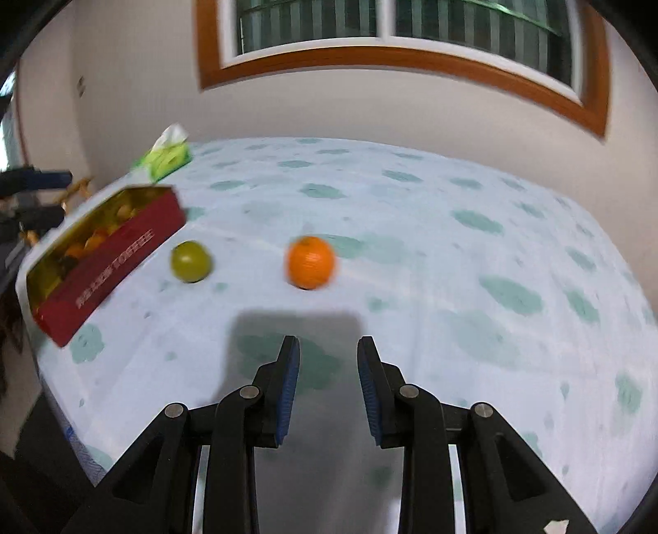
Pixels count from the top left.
Prompt: With y measured downward from the top of the image, whose center has the lower y number, the green tissue pack or the orange at 311,262?
Response: the green tissue pack

Prompt: A time-of-flight sensor at the camera times light round trips. Which gives the shorter round trip: the green tissue pack or the green fruit at 191,261?
Response: the green fruit

Prompt: To widen the gap between the orange at 311,262 and the green tissue pack by nudging only the green tissue pack, which side of the green tissue pack do you touch, right or left, in the camera's view?
Response: right

Prompt: Consider two statements: the green fruit at 191,261 is to the right of the orange at 311,262, and the green fruit at 191,261 is to the left of the orange at 311,262. Which statement holds, the first claim or the second claim?
Response: the second claim

Prompt: If you set aside whichever of the green tissue pack and the orange at 311,262 is farther from the camera, is the orange at 311,262 what remains?
Response: yes

